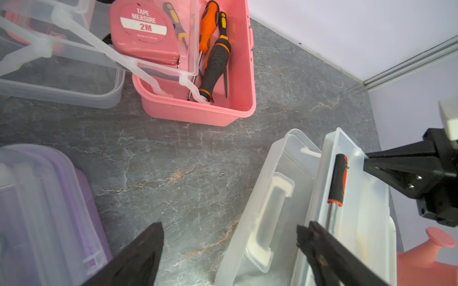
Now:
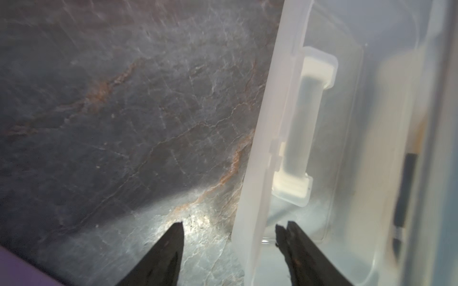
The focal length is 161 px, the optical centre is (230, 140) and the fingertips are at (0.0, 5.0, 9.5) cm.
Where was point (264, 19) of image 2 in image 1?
[258, 156]
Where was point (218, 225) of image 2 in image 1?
[210, 274]
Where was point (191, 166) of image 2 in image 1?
[205, 227]
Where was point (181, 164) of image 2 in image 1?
[200, 223]
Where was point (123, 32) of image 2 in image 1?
[196, 152]
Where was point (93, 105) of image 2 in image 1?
[173, 181]
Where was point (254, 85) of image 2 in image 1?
[248, 187]
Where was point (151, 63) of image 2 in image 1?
[203, 167]
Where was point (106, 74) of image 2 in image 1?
[183, 168]
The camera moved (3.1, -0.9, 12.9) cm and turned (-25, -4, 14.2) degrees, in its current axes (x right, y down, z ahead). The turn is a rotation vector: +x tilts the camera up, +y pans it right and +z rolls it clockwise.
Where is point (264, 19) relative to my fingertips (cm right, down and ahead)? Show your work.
Match in image 1: (258, 156)
Lens distortion: small, but non-square pixels can throw off triangulation
Depth: about 15.4 cm
Right of the camera: about 3.2 cm
Down from the camera: about -10.9 cm
Offset = (right, down, depth) - fingertips = (3.2, -10.9, 15.4) - (0.0, 5.0, 9.5) = (3.2, -15.9, 5.9) cm
Would closing now pinch that exact spot? no
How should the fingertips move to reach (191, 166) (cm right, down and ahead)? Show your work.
Match in image 1: (205, 227)
Lens distortion: small
Corrected for the turn = (205, 227) rotated by (25, 4, -14.2) degrees = (230, 152)
Shift in x = 230 - 191 = 39 px
Pixels from centre = 230 - 230 = 0 px
Depth = (focal length * move right - pixels from centre * move ahead) / shift = (161 * 3.1 - 0 * 12.9) / 39 = (499.1 - 0) / 39 = 499.1 / 39 = 12.8 cm
Right of the camera: about -3.1 cm
Down from the camera: about 1.9 cm
Offset = (right, down, depth) - fingertips = (-3.1, 1.9, 12.8) - (0.0, 5.0, 9.5) = (-3.1, -3.1, 3.3) cm
Would closing now pinch that exact spot? no
